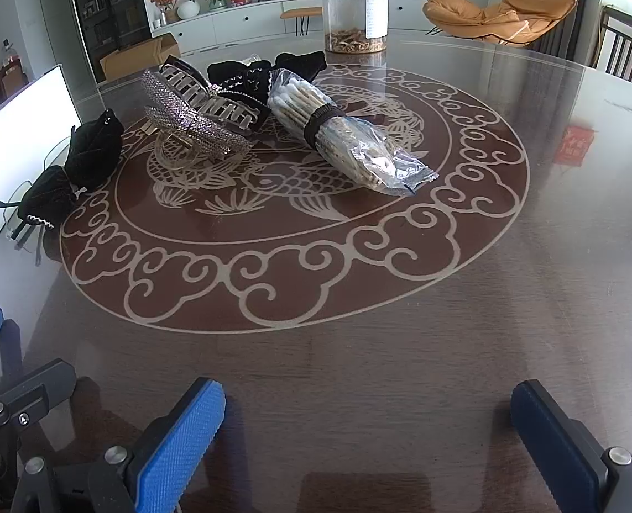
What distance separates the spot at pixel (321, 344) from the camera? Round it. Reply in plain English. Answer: From the lens, the spot at pixel (321, 344) is about 12cm away.
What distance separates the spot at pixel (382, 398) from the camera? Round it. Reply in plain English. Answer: From the lens, the spot at pixel (382, 398) is about 11cm away.
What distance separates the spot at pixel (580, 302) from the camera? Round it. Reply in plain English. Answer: From the lens, the spot at pixel (580, 302) is about 12cm away.
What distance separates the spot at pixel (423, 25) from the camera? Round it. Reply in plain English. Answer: From the lens, the spot at pixel (423, 25) is about 236cm away.
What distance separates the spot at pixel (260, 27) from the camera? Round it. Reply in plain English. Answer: From the lens, the spot at pixel (260, 27) is about 253cm away.
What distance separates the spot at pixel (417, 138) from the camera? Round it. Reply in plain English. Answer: From the lens, the spot at pixel (417, 138) is about 22cm away.
